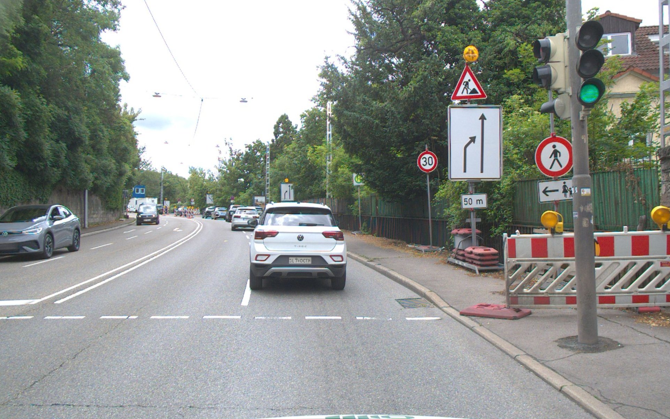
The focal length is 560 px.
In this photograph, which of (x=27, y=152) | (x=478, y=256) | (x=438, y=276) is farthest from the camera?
(x=27, y=152)

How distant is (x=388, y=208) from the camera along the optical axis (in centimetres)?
2413

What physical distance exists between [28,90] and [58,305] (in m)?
19.5

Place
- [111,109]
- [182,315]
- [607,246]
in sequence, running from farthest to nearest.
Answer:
[111,109]
[182,315]
[607,246]

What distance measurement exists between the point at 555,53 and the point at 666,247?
2.86 m

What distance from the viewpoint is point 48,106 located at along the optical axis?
27.6 meters

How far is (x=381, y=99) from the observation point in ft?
66.2

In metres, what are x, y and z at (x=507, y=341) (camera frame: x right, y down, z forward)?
(1.96, 1.44, 6.42)

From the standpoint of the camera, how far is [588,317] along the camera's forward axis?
5.92 m

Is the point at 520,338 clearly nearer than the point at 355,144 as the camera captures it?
Yes

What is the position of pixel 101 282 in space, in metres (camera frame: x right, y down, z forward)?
(-4.54, 1.36, 11.06)

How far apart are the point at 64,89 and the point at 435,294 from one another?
1153 inches

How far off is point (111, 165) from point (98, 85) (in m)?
5.00

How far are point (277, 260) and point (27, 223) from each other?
1194 cm

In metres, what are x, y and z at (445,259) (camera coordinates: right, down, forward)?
(2.83, 1.23, 14.50)

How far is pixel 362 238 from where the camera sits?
24451mm

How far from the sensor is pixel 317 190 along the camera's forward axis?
1839 inches

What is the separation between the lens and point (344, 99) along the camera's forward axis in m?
19.1

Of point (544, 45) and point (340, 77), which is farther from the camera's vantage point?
point (340, 77)

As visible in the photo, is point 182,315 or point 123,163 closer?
point 182,315

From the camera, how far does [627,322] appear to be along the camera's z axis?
6.67m

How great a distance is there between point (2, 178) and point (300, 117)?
92.7 feet

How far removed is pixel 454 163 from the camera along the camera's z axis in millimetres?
12599
